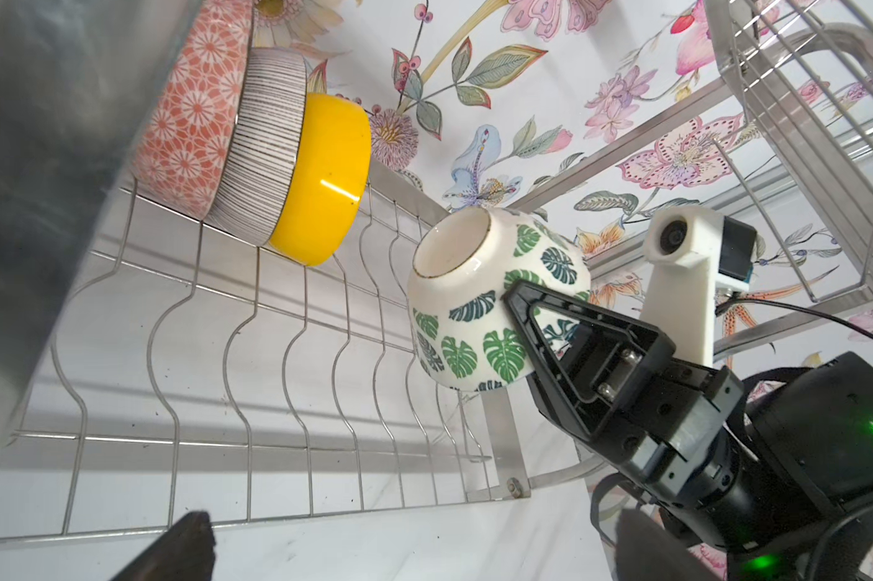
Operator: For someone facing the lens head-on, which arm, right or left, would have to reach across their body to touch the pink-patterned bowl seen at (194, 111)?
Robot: Left.
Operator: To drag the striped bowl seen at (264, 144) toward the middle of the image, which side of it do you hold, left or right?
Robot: Right.
